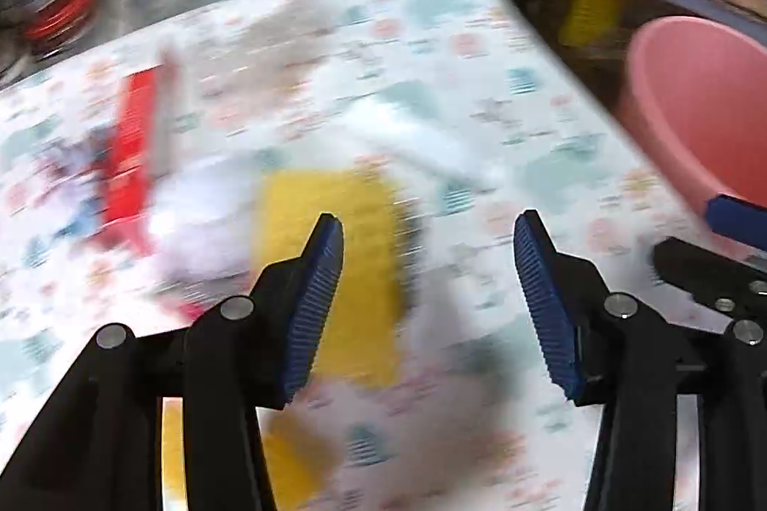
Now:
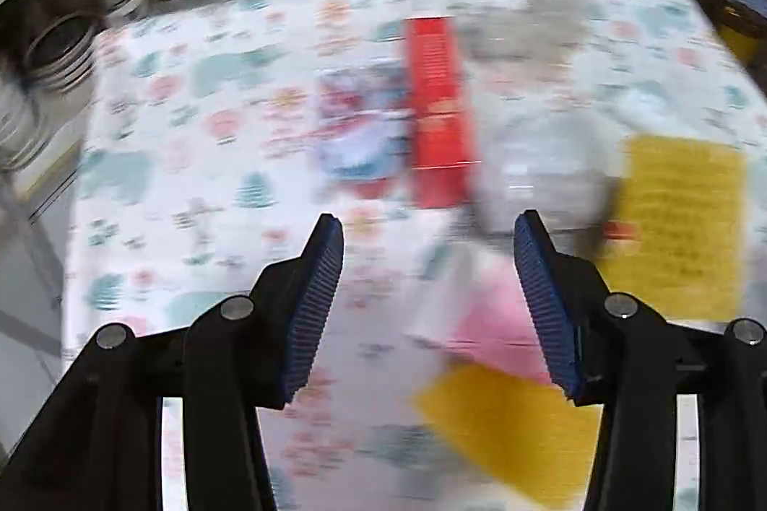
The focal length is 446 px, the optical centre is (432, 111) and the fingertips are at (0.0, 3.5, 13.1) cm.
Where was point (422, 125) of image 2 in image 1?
[111, 184]
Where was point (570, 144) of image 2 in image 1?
[226, 187]
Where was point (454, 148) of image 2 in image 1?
[130, 204]
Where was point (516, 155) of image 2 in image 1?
[169, 206]
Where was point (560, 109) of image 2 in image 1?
[284, 136]
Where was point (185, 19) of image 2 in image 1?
out of view
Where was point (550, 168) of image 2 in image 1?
[198, 216]
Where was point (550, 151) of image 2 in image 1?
[204, 198]
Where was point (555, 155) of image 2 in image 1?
[208, 201]
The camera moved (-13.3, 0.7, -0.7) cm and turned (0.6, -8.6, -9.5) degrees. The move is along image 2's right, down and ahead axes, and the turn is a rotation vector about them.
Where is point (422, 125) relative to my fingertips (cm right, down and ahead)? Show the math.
Match in image 1: (111, 184)
Lens distortion: too large to triangulate
Estimated depth ≈ 21.1 cm
Right of the camera = (x - centre x) · depth / focal length = (422 - 432) · 21.1 / 446 = -0.5 cm
Down from the camera = (y - centre y) · depth / focal length = (125 - 111) · 21.1 / 446 = 0.7 cm
Offset = (right, down, depth) - fingertips = (-0.5, 0.7, 21.1) - (0.0, 3.5, 13.1) = (-0.5, -2.8, 8.0) cm
If I closed now, would that point be between the fingertips? no
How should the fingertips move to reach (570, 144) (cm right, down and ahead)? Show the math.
Match in image 1: (226, 187)
Lens distortion: too large to triangulate
Estimated depth ≈ 19.2 cm
Right of the camera ≈ 6.2 cm
Down from the camera ≈ 1.5 cm
Offset = (right, down, depth) - fingertips = (6.2, 1.5, 19.2) - (0.0, 3.5, 13.1) = (6.2, -2.0, 6.1) cm
If I closed now, would that point be between the fingertips? no
